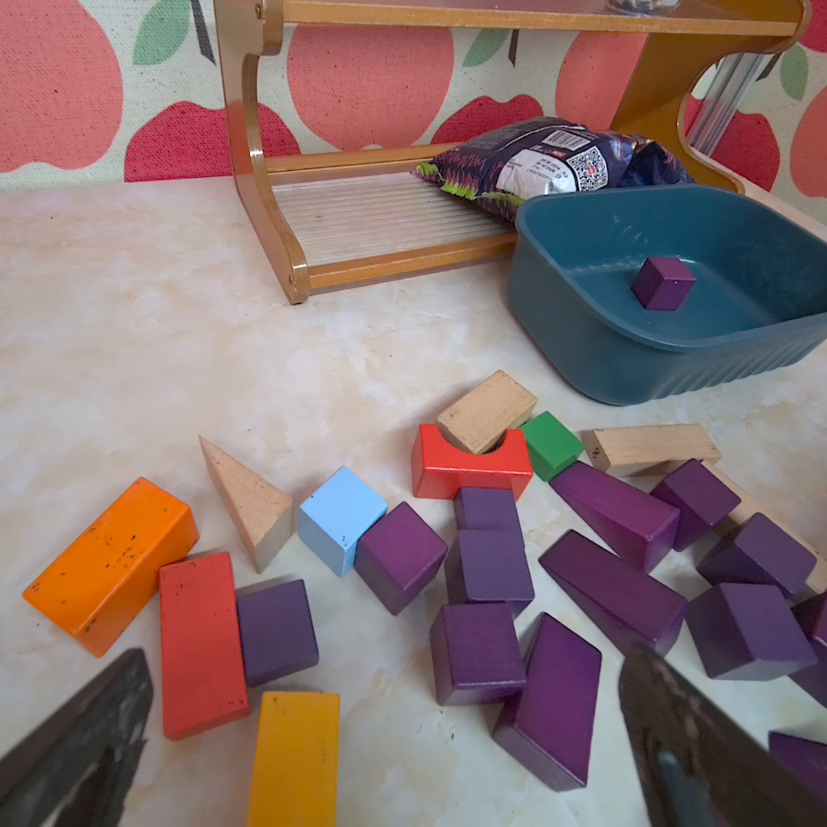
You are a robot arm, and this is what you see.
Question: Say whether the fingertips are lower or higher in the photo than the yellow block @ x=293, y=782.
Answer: higher

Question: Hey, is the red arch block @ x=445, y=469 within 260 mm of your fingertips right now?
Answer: yes

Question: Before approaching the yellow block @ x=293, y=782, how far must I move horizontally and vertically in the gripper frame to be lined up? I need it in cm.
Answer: left 2.9 cm / down 9.1 cm

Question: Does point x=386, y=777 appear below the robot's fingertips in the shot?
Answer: yes

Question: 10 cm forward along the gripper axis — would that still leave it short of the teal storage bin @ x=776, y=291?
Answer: yes

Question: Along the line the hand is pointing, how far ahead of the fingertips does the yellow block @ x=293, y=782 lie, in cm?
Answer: 2.4 cm

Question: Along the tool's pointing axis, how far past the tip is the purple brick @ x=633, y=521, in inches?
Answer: 4.8 in

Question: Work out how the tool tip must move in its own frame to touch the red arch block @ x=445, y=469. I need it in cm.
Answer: right 3.3 cm / down 4.5 cm / forward 13.2 cm

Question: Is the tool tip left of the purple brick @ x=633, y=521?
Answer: yes

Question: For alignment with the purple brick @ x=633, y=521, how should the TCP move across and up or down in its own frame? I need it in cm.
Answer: right 12.9 cm / down 6.7 cm

